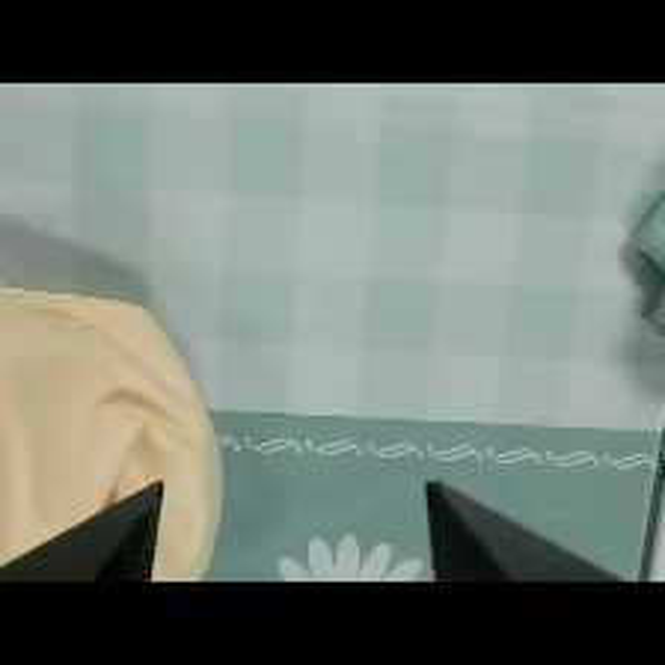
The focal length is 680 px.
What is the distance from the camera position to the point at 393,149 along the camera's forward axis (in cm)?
38.5

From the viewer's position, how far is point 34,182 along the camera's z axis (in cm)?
37.5

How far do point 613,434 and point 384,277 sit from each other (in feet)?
0.572

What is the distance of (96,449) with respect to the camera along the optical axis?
15.68 inches

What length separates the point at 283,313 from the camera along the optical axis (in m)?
0.396

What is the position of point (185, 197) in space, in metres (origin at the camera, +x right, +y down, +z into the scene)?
(-0.058, -0.097, 0.381)

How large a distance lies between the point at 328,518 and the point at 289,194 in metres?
0.195

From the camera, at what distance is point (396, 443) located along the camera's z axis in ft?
1.356

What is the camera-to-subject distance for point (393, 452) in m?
0.414

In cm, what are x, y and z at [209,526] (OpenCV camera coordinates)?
(-4.8, 9.5, 41.0)

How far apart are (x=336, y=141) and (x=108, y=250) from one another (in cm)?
14.3

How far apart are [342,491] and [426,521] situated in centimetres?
5.6

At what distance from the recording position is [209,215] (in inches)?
15.12

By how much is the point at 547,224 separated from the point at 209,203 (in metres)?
0.196

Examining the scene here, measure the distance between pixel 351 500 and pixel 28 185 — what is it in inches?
10.25

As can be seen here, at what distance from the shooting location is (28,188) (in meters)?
0.375

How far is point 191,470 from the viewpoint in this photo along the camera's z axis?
40.1 centimetres

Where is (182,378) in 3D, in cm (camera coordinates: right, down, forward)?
(-6.2, 0.5, 39.9)
